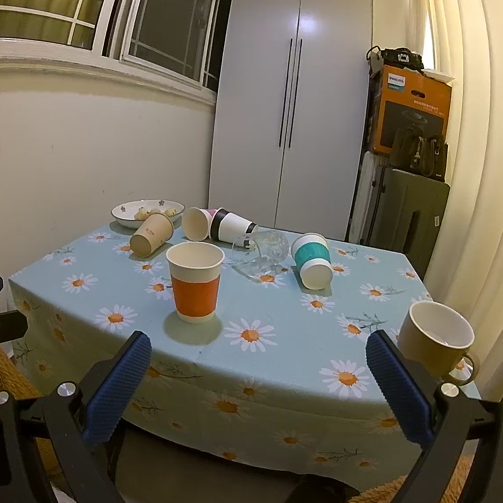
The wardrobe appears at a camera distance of 140.9 cm.
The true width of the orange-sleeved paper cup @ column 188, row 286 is 6.0 cm.
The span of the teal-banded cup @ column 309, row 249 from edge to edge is 5.9 cm.
